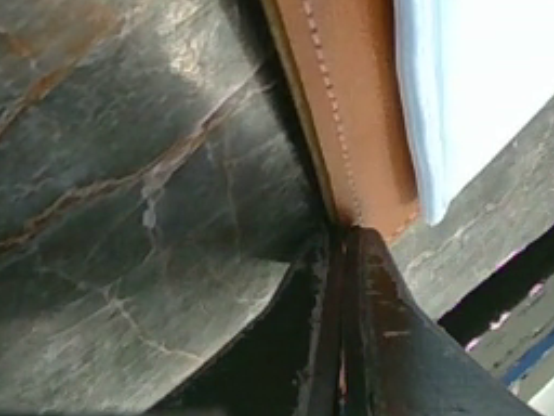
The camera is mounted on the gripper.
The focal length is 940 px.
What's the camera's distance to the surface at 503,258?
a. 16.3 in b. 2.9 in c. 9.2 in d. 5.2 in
c.

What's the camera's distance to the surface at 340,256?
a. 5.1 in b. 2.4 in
a.

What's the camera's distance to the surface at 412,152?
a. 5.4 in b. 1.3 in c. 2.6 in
a.

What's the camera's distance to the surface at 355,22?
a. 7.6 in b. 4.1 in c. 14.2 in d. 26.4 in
b.

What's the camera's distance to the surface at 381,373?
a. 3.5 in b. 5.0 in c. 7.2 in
a.

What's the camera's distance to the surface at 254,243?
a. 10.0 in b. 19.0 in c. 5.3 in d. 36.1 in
c.

